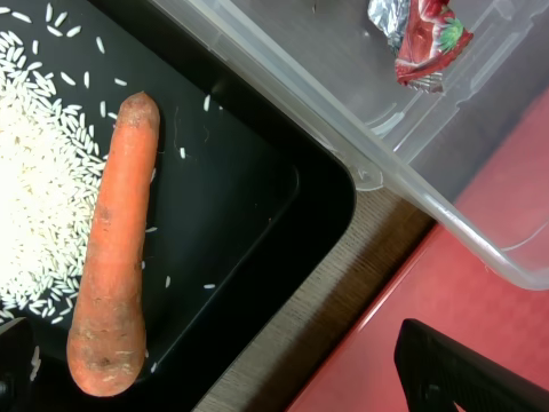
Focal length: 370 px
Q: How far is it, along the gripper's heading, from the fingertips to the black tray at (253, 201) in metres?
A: approx. 0.108 m
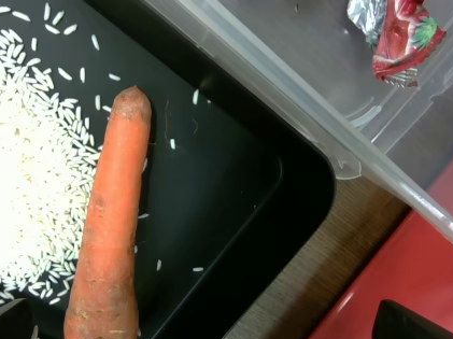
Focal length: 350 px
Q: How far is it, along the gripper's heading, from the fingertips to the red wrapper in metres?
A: approx. 0.102 m
